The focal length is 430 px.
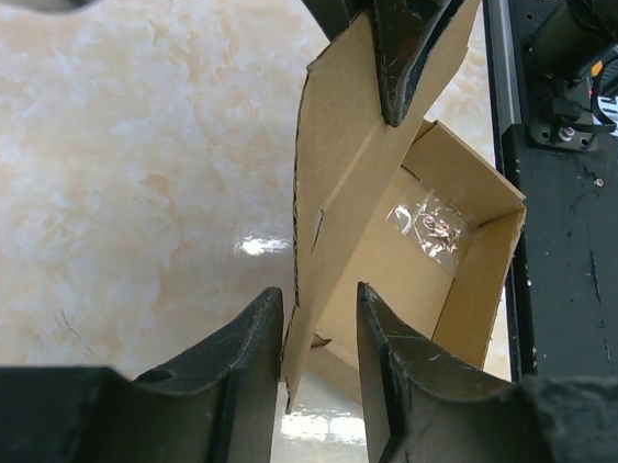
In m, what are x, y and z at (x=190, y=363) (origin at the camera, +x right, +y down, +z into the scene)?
(-0.022, 0.025, 0.081)

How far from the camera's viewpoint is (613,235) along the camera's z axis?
0.368 meters

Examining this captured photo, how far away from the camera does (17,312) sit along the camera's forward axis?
0.887ft

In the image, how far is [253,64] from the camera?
36.7 centimetres

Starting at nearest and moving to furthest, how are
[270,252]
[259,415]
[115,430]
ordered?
[115,430] → [259,415] → [270,252]

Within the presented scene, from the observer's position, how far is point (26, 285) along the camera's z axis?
0.276 meters

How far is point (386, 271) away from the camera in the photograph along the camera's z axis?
318 millimetres

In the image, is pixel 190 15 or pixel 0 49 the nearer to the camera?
pixel 0 49

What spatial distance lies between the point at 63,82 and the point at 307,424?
30.9cm

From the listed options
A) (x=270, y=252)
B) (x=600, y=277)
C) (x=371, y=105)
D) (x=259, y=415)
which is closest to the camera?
(x=259, y=415)

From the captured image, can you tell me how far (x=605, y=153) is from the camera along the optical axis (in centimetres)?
39.7

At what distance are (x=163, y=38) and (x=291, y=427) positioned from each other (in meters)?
0.319

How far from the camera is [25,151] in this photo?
1.003 ft

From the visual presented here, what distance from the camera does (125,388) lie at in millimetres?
37

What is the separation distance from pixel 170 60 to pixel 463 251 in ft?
0.928

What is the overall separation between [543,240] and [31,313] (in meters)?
0.388

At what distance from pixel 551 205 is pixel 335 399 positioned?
0.252m

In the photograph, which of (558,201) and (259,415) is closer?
(259,415)

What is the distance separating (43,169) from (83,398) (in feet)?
1.066

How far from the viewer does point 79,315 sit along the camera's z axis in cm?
27.6

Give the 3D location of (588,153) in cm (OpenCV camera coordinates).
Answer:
(26.0, -7.3, 39.3)

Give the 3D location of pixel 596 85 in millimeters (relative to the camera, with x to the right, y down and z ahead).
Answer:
(295, -150, 433)

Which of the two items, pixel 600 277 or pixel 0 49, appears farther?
pixel 600 277
